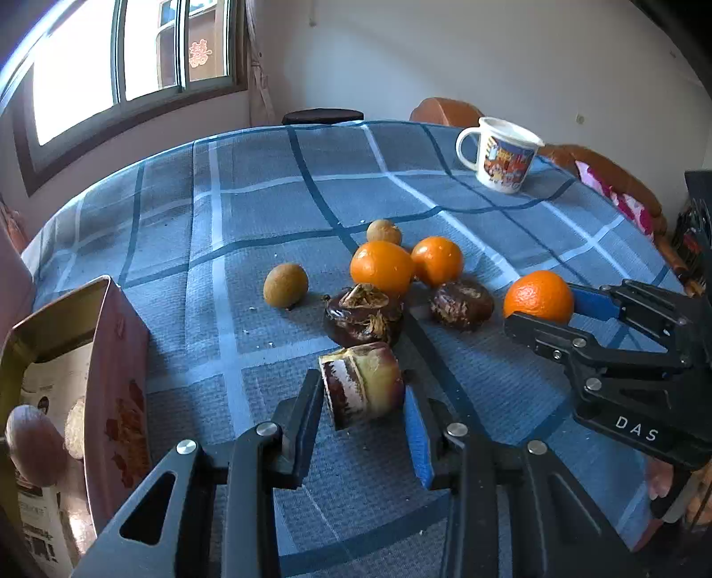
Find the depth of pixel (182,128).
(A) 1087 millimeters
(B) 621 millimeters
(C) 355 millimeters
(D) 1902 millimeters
A
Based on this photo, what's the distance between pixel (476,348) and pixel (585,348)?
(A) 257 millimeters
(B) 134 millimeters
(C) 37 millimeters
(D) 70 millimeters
D
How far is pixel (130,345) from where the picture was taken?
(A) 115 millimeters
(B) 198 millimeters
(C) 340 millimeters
A
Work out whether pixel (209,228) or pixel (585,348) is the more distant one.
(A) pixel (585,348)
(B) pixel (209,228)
B
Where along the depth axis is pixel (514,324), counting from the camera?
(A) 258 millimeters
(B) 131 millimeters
B
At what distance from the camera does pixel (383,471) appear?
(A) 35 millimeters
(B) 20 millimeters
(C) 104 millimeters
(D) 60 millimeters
C
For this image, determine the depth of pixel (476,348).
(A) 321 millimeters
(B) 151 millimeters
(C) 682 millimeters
B
